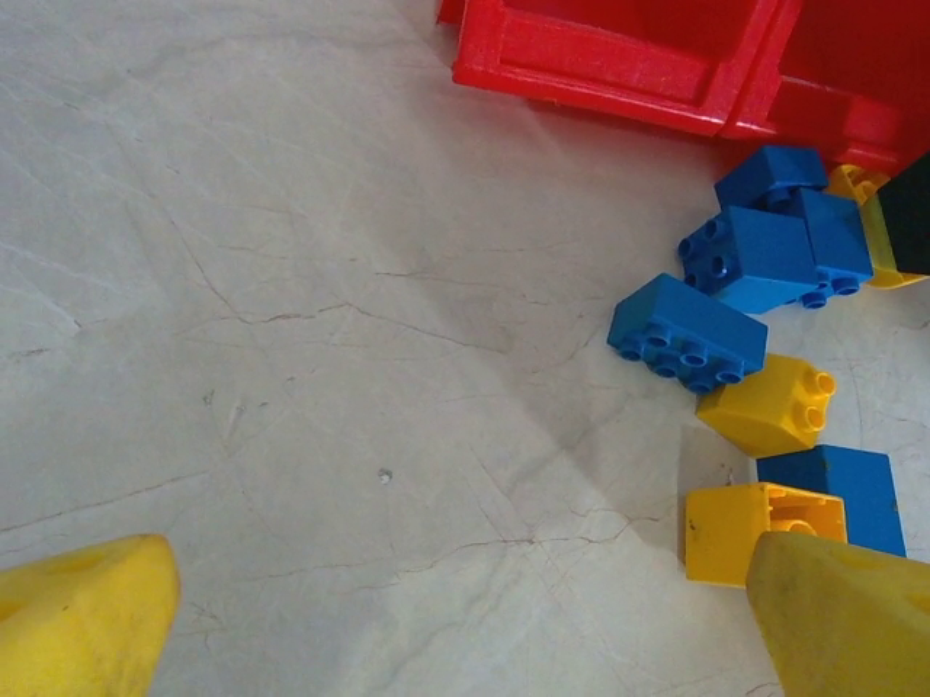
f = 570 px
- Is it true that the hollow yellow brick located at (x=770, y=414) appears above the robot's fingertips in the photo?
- Yes.
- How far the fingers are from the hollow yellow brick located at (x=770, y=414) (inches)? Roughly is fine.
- Something like 6 in.
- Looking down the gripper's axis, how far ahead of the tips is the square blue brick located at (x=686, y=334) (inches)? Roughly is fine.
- Roughly 5 in.
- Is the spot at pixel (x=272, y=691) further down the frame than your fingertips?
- Yes.
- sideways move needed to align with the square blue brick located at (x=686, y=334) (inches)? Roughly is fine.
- 3 in to the right, more or less.
